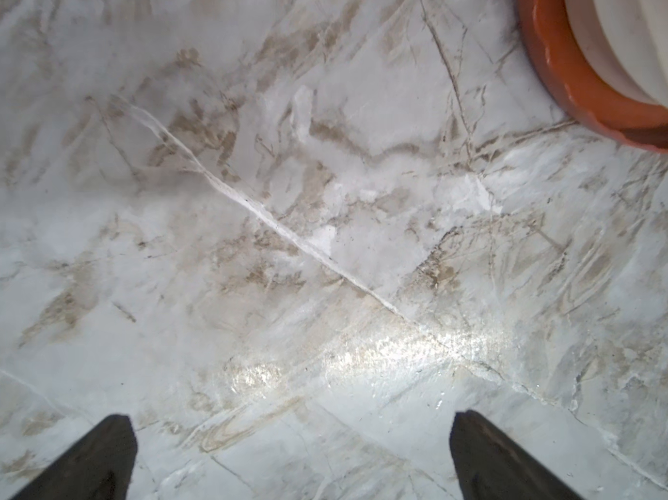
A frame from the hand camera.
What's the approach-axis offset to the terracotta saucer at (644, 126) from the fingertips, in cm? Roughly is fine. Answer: The terracotta saucer at (644, 126): 15 cm.
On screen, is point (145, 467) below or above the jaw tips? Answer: Point (145, 467) appears below the jaw tips in the camera image.
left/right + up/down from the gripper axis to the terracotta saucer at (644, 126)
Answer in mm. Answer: You'd move 215 mm to the right and 59 mm up.
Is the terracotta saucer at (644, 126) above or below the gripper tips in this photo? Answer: In the photo, the terracotta saucer at (644, 126) is above the gripper tips.
